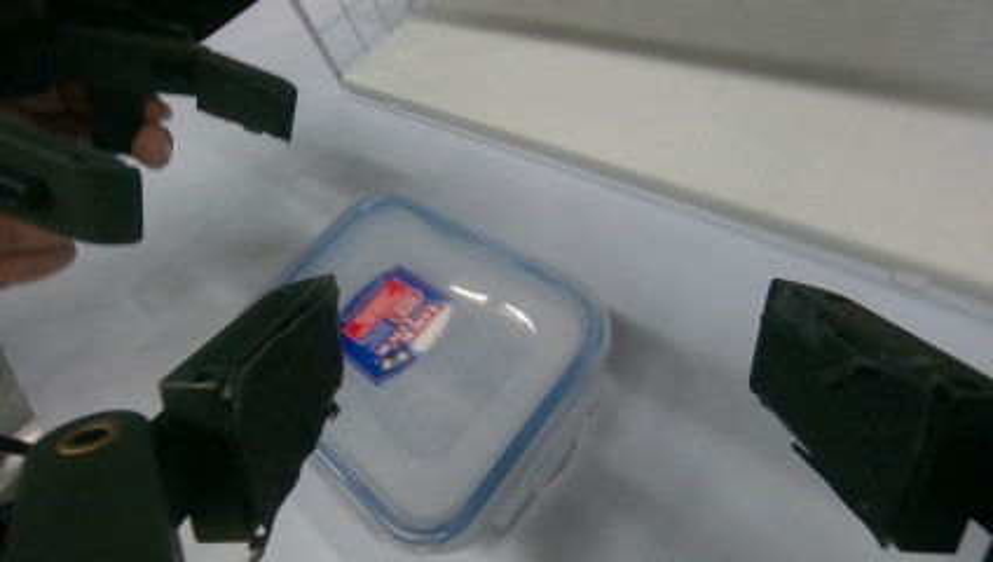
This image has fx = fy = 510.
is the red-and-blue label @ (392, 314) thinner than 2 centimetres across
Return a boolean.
False

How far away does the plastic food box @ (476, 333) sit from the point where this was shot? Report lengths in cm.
15.9 centimetres.

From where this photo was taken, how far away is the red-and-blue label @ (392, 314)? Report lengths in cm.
17.0 centimetres.

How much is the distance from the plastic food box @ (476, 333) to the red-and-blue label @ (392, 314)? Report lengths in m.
0.031 metres.

